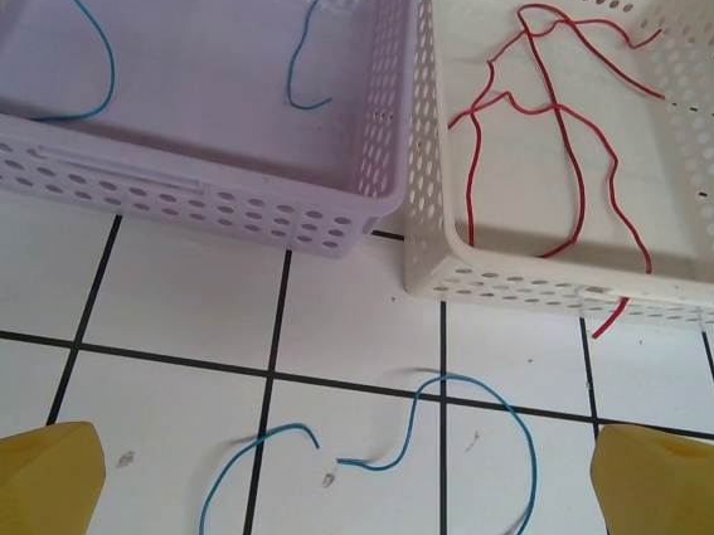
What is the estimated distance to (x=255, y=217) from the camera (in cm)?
26.0

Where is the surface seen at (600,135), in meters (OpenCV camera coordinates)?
(0.199, -0.108, 0.411)

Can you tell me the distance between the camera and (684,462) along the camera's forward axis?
0.076 m

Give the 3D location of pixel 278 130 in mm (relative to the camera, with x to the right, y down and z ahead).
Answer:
(-52, -92, 330)

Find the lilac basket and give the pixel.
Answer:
(317, 227)

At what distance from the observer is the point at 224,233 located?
285 millimetres

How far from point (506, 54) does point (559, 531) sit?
1.175 feet

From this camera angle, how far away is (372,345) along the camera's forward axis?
28.8cm

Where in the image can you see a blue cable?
[456, 377]

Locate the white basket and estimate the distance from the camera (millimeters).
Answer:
[506,292], 290 millimeters

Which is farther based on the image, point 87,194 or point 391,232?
point 391,232

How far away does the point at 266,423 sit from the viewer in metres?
0.255

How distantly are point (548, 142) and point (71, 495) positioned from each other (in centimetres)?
39.2

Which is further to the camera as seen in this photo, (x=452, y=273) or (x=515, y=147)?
(x=515, y=147)

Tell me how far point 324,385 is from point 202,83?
21.5 cm

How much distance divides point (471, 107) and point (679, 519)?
0.350 m

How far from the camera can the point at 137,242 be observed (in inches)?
10.89

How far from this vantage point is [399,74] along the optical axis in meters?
0.277

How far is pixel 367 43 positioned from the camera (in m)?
0.385
